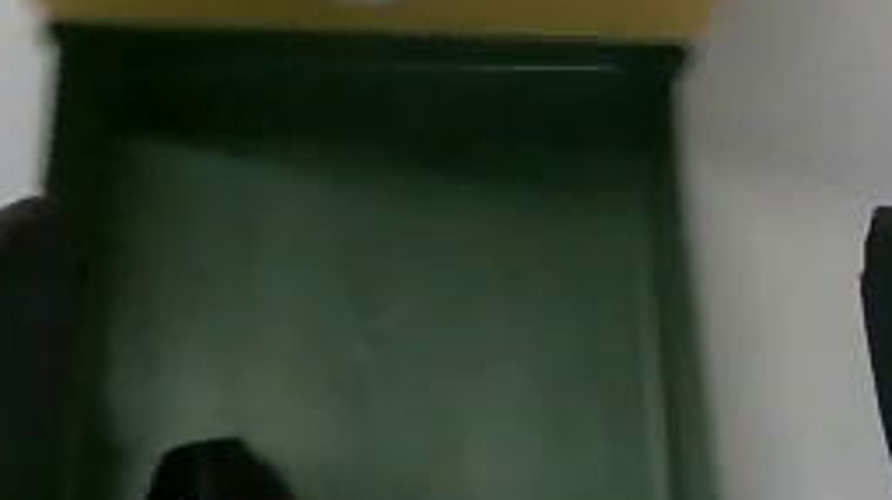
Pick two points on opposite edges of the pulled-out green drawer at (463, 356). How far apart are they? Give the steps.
Real size ≈ 18.4 cm
Edges: (85, 356), (697, 356)
Apparent size = 697 - 85 = 612 px
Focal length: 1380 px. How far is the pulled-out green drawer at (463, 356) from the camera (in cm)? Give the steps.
Distance from the camera = focal length * real size / apparent size = 1380 * 18.4 / 612 = 41.5 cm
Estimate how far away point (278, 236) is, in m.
0.43
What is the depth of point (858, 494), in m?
0.41
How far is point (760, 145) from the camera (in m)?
0.46
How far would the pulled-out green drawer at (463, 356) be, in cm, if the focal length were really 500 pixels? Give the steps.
Distance from the camera = focal length * real size / apparent size = 500 * 18.4 / 612 = 15.0 cm
